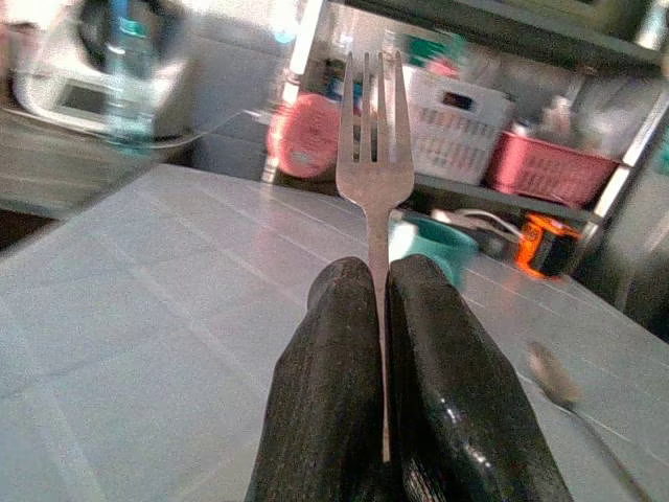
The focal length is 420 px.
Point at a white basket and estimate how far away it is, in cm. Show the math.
Location: (458, 119)
Opposite edges: (432, 175), (459, 82)
Apparent size = sqrt((459 - 432)**2 + (175 - 82)**2) = 97 px
True size ~ 18.5 cm
Depth = focal length * true size / apparent size = 420 * 18.5 / 97 = 80.1 cm
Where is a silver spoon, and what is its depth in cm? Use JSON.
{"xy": [551, 377], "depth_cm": 36.9}
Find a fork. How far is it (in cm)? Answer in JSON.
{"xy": [377, 185], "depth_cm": 12.6}
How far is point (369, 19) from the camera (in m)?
1.027
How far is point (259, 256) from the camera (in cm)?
49.3
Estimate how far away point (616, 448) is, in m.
0.321
